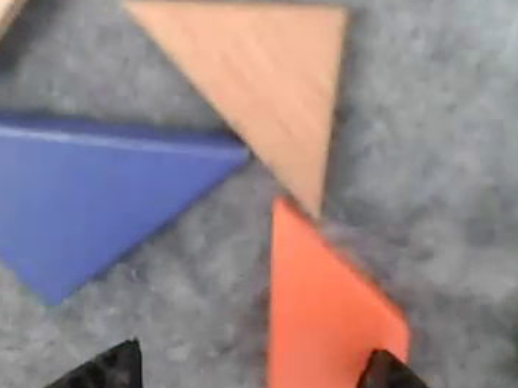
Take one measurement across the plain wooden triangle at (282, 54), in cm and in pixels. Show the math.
Physical size ≈ 2.3 cm
Edge pixels: (219, 111), (335, 8)
Size in the image = √((335 − 219)² + (111 − 8)²) = 155 px
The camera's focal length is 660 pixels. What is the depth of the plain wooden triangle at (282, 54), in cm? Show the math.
Depth = focal length × physical size / size in the image = 660 × 2.3 / 155 = 9.8 cm
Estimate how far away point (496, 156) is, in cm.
11.4
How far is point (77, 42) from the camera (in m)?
0.112
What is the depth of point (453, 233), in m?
0.122
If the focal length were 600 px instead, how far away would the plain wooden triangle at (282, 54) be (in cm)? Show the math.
Depth = focal length × physical size / size in the image = 600 × 2.3 / 155 = 8.9 cm
